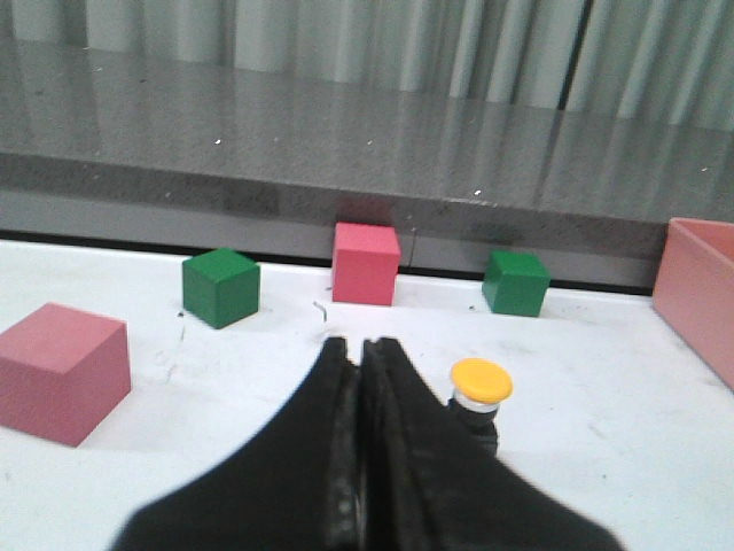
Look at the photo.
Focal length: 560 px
Prompt: I'd like the distance from the camera to point (220, 467). Answer in inches.
Response: 2.7

Prompt: how far is point (411, 420) from point (220, 467) in real life
Answer in inches.
Response: 1.1

Prompt: Roughly how far is point (666, 273) from point (397, 47) in the actual scene? Answer in inches.
Response: 29.0

Prompt: how far past point (666, 273) is point (397, 47), depth-wise
Answer in inches.
Response: 21.4

Prompt: What's the depth of point (699, 68) in this frame? Answer in inches.
Response: 45.8

Prompt: Tell me the distance from the viewpoint to point (411, 420). Answer in inches.
Response: 3.3

Prompt: Tell me the distance from the viewpoint to point (676, 31). Answer in inches.
Response: 45.4

